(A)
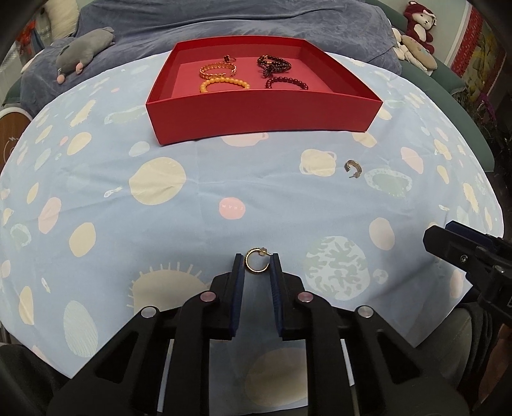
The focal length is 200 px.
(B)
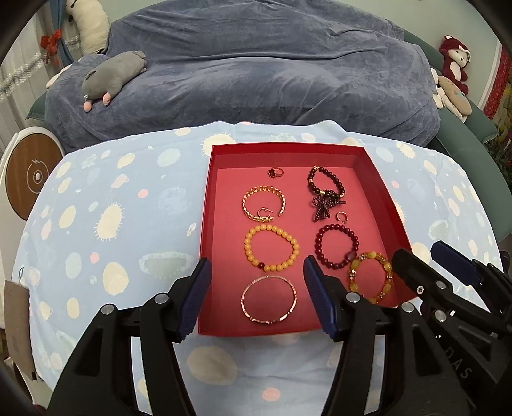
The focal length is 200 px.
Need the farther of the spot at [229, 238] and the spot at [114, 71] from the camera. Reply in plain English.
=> Out of the spot at [229, 238] and the spot at [114, 71], the one further from the camera is the spot at [114, 71].
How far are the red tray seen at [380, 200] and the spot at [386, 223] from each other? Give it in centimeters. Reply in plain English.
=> As the crow flies, the red tray seen at [380, 200] to the spot at [386, 223] is 3.6 cm.
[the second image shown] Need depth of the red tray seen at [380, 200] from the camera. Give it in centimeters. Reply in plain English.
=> The image puts the red tray seen at [380, 200] at a depth of 24.7 cm.
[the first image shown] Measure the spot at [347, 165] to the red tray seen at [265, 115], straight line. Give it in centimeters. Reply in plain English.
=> The straight-line distance between the spot at [347, 165] and the red tray seen at [265, 115] is 9.1 cm.
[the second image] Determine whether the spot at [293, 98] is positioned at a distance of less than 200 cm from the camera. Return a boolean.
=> true
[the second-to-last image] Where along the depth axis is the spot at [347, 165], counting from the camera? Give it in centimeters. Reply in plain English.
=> Seen from the camera, the spot at [347, 165] lies at a depth of 17.3 cm.
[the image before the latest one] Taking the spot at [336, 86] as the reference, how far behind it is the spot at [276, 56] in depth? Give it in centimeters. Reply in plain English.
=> The range offset of the spot at [276, 56] beyond the spot at [336, 86] is 6.3 cm.
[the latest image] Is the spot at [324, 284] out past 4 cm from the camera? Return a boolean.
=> true
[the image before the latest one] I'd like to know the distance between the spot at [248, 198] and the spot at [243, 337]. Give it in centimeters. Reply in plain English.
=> Going straight from the spot at [248, 198] to the spot at [243, 337] covers 10.0 cm.
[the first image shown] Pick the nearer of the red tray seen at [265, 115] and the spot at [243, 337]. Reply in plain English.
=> Of the two, the red tray seen at [265, 115] and the spot at [243, 337], the one nearest the camera is the spot at [243, 337].
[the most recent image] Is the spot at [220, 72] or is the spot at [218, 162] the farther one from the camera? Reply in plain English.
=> Depth comparison of the spot at [220, 72] and the spot at [218, 162]: the farther is the spot at [220, 72].
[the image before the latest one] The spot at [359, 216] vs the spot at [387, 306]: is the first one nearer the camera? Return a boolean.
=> false
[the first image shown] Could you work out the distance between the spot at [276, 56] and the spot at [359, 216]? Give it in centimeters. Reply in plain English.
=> The distance of the spot at [276, 56] from the spot at [359, 216] is about 34.2 cm.
